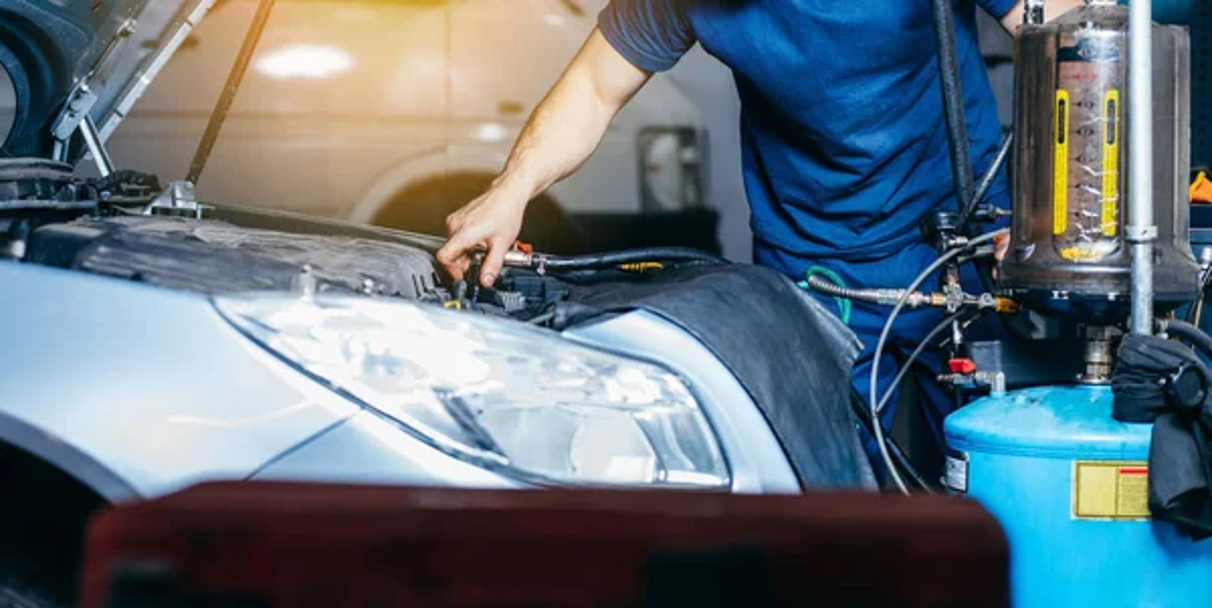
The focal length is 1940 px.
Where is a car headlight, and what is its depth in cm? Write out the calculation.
Pixel: (495, 388)
Opposite edges: (217, 304), (726, 465)
Span in the image = √((726 − 217)² + (465 − 304)²) = 534 px
Actual span ≈ 66.3 cm
Distance from the camera = focal length × actual span / span in the image = 1940 × 66.3 / 534 = 240.9 cm
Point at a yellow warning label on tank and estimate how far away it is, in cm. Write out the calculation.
Pixel: (1061, 164)
Opposite edges: (1059, 233), (1061, 89)
Span in the image = √((1061 − 1059)² + (233 − 89)²) = 144 px
Actual span ≈ 20.8 cm
Distance from the camera = focal length × actual span / span in the image = 1940 × 20.8 / 144 = 280.2 cm
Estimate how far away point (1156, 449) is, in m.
2.62
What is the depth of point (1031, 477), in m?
2.71
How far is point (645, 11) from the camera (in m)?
3.47
